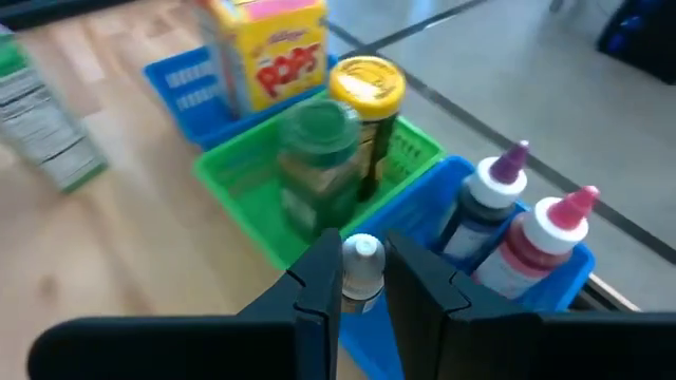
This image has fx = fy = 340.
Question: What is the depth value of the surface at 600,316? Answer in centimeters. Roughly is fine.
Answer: 4

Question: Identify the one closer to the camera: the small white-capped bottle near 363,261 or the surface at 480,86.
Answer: small white-capped bottle near 363,261

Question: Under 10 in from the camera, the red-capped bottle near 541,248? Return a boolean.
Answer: true

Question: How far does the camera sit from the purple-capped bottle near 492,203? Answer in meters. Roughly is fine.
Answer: 0.19

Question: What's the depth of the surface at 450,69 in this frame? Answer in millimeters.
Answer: 1876

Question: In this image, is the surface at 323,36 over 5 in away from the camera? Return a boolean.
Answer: true

